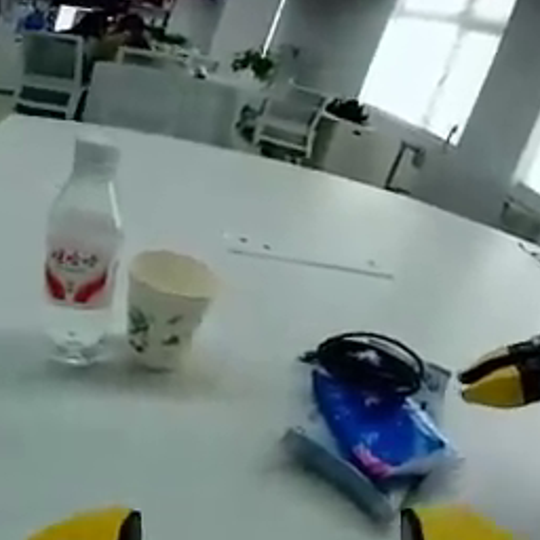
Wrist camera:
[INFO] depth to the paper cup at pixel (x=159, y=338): 33.8 cm
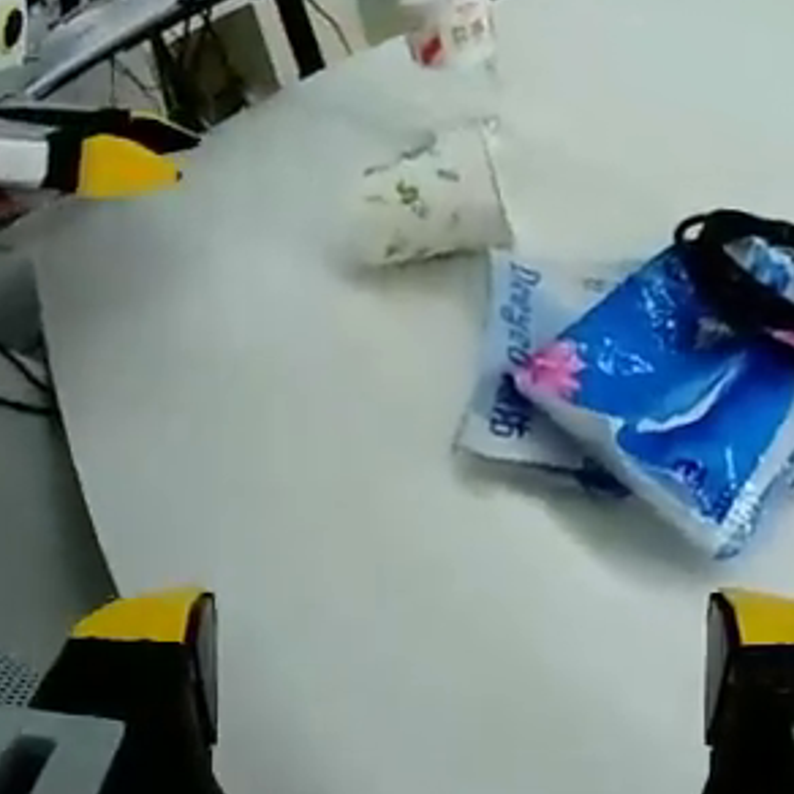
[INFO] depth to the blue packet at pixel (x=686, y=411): 18.6 cm
